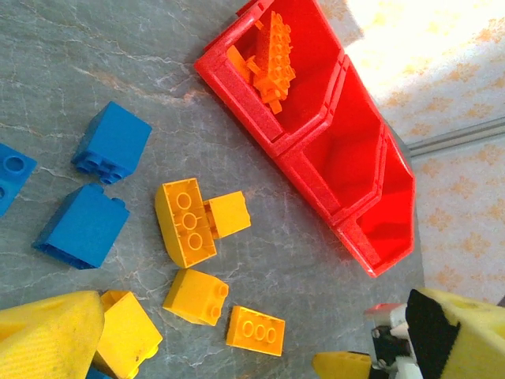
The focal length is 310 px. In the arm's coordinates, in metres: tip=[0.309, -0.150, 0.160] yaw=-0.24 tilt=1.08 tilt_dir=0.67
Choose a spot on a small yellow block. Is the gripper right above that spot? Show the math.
Small yellow block: at (126, 335)
Going straight down, the gripper lands at: (72, 299)
Error right in the image: about 0.021 m
Error up in the image: about -0.020 m
Image right, in the arm's axes = (cos(yaw), sin(yaw)) = (cos(-0.24), sin(-0.24)) = (0.971, -0.238)
Image up, in the arm's axes = (-sin(yaw), cos(yaw)) = (0.238, 0.971)
Move = error right * image right + error up * image up = 0.021 * (0.971, -0.238) + (-0.020) * (0.238, 0.971) = (0.016, -0.024) m
New position = tip + move = (0.309, -0.150) + (0.016, -0.024) = (0.325, -0.174) m
Length of the move = sqrt(0.016^2 + (-0.024)^2) = 0.029 m
Lined up (within 0.02 m)? 0.029 >= 0.02, so no
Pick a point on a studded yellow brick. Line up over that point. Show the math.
Studded yellow brick: at (185, 220)
Going straight down, the gripper lands at: (72, 299)
Error right in the image: about 0.068 m
Error up in the image: about 0.058 m
Image right, in the arm's axes = (cos(yaw), sin(yaw)) = (cos(-0.24), sin(-0.24)) = (0.971, -0.238)
Image up, in the arm's axes = (-sin(yaw), cos(yaw)) = (0.238, 0.971)
Move = error right * image right + error up * image up = 0.068 * (0.971, -0.238) + 0.058 * (0.238, 0.971) = (0.080, 0.040) m
New position = tip + move = (0.309, -0.150) + (0.080, 0.040) = (0.389, -0.110) m
Length of the move = sqrt(0.080^2 + 0.040^2) = 0.089 m
Lined up before moving (within 0.02 m)? 0.089 >= 0.02, so no
